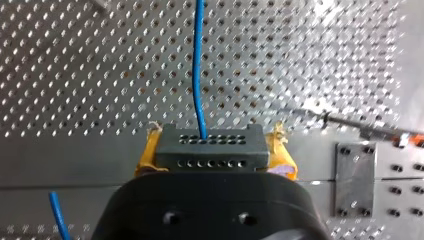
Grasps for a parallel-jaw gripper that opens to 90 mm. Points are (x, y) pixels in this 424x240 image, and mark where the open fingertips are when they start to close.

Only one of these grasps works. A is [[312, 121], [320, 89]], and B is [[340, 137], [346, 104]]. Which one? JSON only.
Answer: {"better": "B", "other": "misses"}

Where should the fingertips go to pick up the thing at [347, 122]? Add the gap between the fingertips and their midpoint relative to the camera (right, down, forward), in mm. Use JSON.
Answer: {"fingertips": [[342, 138], [350, 106]], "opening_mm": 41, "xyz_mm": [172, -1, 381]}

